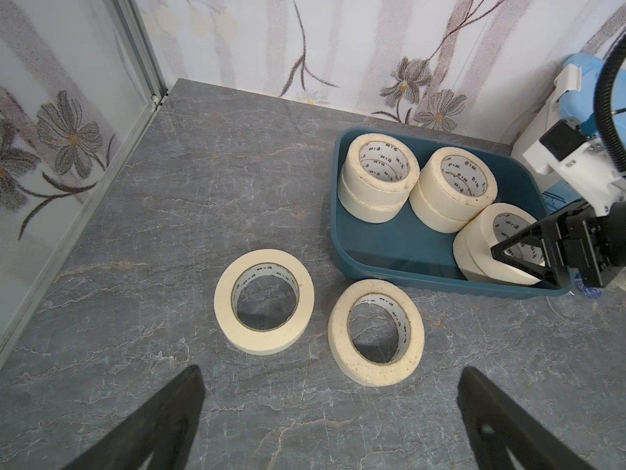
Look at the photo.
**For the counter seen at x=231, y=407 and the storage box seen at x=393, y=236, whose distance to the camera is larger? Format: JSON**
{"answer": "storage box"}

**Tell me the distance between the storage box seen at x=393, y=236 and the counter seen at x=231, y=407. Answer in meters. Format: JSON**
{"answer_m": 0.307}

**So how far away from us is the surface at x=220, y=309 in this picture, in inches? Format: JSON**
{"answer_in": 12.0}

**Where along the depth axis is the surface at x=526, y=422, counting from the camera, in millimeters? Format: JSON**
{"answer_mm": 64}

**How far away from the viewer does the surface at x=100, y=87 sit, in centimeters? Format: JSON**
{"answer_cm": 44.1}

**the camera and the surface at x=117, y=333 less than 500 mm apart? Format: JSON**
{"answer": true}

